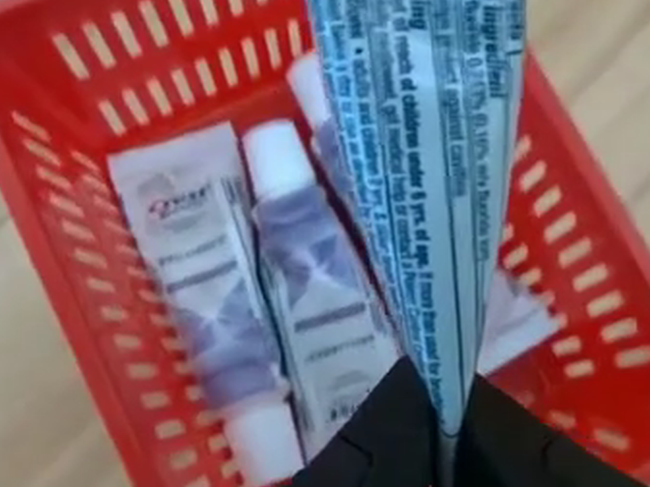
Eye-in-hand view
Who's closer to the camera, the white toothpaste tube at (416, 103) or the red bin at (22, 72)?
=> the white toothpaste tube
Which would the camera see as farther away: point (215, 389) or point (196, 172)?
=> point (196, 172)
Estimate how far from the lens point (159, 26) is. [centimeters]
=> 16.7 centimetres
Let me know whether point (66, 453) is farther from the camera than 10 centimetres. Yes or no?
=> yes
Who's closer to the camera, point (366, 412) or point (631, 383)?
=> point (366, 412)
